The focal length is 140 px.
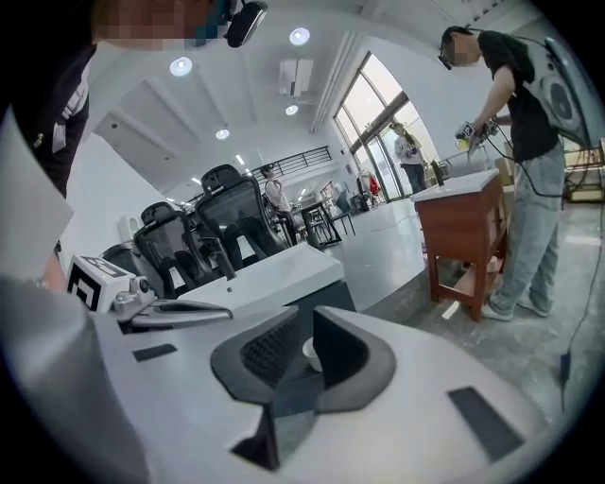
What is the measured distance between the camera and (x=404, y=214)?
8.038 ft

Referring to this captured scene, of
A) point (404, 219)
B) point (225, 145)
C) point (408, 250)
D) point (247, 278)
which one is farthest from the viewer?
point (225, 145)

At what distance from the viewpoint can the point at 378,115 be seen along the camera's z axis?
10.814 ft

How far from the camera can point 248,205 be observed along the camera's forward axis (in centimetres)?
95.5

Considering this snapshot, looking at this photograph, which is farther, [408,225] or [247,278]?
[408,225]

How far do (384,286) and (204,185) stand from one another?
1.415 m

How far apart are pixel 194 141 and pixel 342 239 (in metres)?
7.272

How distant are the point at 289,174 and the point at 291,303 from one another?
21.998 ft

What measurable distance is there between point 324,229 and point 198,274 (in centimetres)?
243.6

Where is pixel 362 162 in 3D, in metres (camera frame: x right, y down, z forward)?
(2.192, -3.007, 5.086)

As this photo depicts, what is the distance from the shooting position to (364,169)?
478.7 cm

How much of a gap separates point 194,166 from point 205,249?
20.331 feet

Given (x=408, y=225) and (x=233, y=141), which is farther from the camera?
(x=233, y=141)

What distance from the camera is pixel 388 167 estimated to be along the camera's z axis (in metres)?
4.073

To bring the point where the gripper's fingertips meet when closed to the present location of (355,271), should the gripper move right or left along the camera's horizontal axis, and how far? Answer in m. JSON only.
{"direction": "right", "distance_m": 0.427}

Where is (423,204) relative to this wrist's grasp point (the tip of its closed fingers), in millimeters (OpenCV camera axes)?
(665, -238, 555)

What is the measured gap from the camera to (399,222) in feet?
6.791

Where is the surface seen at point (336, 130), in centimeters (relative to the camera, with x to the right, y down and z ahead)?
(121.9, -456.4, 519.8)

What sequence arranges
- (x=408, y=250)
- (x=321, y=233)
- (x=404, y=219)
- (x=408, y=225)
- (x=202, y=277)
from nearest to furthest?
(x=202, y=277) → (x=408, y=250) → (x=408, y=225) → (x=404, y=219) → (x=321, y=233)

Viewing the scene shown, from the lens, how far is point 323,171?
6.449 meters

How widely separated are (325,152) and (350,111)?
2.289 metres

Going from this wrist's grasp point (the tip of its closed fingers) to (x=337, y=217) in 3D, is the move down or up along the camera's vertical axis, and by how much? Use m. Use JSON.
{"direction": "up", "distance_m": 0.382}

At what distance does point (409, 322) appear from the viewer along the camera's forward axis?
752 millimetres

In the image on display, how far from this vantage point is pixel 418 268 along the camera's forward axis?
0.811 metres

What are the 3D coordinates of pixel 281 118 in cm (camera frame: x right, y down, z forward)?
(-119.9, -541.3, 531.1)

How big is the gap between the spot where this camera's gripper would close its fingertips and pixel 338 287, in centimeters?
16.2
